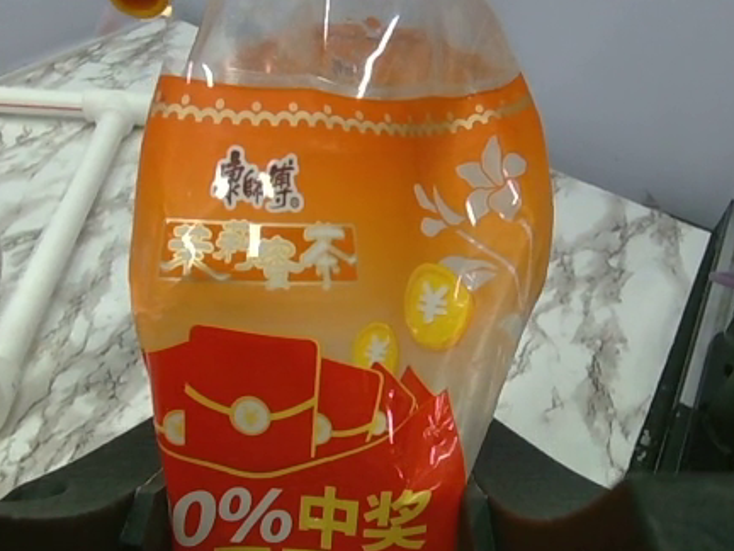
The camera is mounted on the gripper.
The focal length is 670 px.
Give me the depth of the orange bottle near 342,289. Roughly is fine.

73 millimeters.

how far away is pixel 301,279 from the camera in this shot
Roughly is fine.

72 millimeters.

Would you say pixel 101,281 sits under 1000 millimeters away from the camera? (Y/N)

Y.

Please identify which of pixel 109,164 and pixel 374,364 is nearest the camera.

Pixel 374,364.

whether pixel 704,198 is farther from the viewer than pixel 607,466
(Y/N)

Y.

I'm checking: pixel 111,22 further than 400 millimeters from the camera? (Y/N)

Y.

